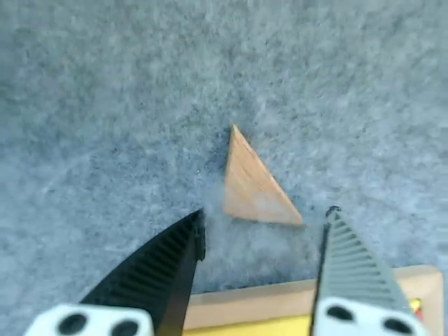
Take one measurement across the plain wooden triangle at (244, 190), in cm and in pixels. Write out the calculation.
Actual span: about 2.1 cm
Opposite edges: (223, 206), (269, 172)
Apparent span = sqrt((269 - 223)^2 + (206 - 172)^2) = 57 px
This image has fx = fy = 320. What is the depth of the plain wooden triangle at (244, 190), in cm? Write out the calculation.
Depth = focal length * actual span / apparent span = 320 * 2.1 / 57 = 11.8 cm
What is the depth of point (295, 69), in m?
0.117
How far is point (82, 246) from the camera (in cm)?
12.5
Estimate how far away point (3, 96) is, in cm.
11.5
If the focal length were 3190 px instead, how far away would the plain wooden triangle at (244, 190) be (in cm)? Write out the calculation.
Depth = focal length * actual span / apparent span = 3190 * 2.1 / 57 = 117.5 cm
